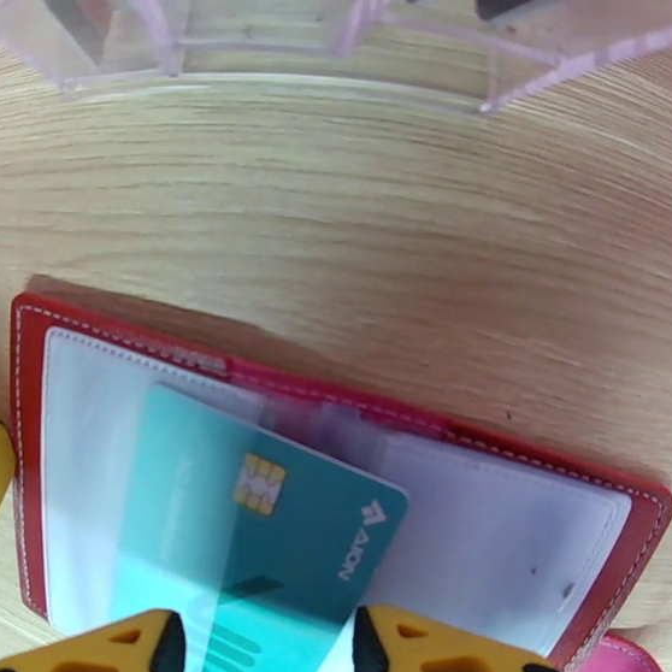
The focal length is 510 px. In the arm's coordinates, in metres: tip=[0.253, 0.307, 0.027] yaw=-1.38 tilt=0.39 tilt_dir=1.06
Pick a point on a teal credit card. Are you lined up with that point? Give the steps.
Teal credit card: at (283, 518)
Where the gripper would land: (283, 606)
Gap right in the picture ~ 0.000 m
Gap up in the picture ~ 0.021 m
Picture right, in the arm's axes = (cos(yaw), sin(yaw)) = (cos(-1.38), sin(-1.38)) = (0.190, -0.982)
Picture up, in the arm's axes = (-sin(yaw), cos(yaw)) = (0.982, 0.190)
Move = gap right * picture right + gap up * picture up = 0.000 * (0.190, -0.982) + 0.021 * (0.982, 0.190) = (0.021, 0.004) m
Goal = tip + move = (0.253, 0.307) + (0.021, 0.004) = (0.274, 0.311) m
Distance to move = sqrt(0.021**2 + 0.004**2) = 0.021 m
Lined up (within 0.02 m)? 0.021 >= 0.02, so no
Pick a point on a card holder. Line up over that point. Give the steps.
Card holder: at (511, 518)
Where the gripper would land: (283, 606)
Gap right in the picture ~ 0.043 m
Gap up in the picture ~ 0.023 m
Picture right, in the arm's axes = (cos(yaw), sin(yaw)) = (cos(-1.38), sin(-1.38)) = (0.190, -0.982)
Picture up, in the arm's axes = (-sin(yaw), cos(yaw)) = (0.982, 0.190)
Move = gap right * picture right + gap up * picture up = 0.043 * (0.190, -0.982) + 0.023 * (0.982, 0.190) = (0.031, -0.038) m
Goal = tip + move = (0.253, 0.307) + (0.031, -0.038) = (0.284, 0.269) m
Distance to move = sqrt(0.031**2 + (-0.038)**2) = 0.049 m
Lined up to begin with (within 0.02 m)? 0.049 >= 0.02, so no
